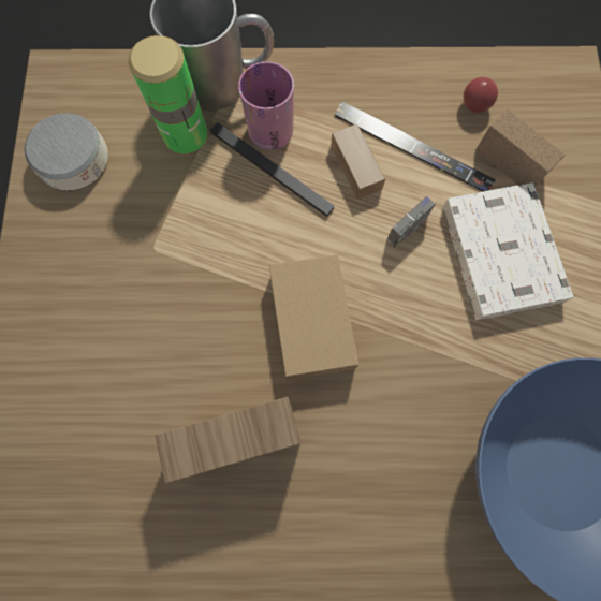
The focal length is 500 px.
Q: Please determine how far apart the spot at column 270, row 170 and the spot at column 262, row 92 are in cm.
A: 9
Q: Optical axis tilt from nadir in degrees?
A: 15
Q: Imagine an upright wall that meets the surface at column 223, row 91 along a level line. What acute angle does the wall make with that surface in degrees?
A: 4
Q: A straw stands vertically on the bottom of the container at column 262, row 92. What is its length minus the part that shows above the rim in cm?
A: 8
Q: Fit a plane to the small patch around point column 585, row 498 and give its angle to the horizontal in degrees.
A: 0
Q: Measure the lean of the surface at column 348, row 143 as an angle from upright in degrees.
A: 90
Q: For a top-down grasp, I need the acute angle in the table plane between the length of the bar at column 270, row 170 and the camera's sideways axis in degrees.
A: 38
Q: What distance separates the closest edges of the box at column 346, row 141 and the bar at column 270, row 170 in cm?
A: 3
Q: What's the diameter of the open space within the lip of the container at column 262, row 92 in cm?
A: 6
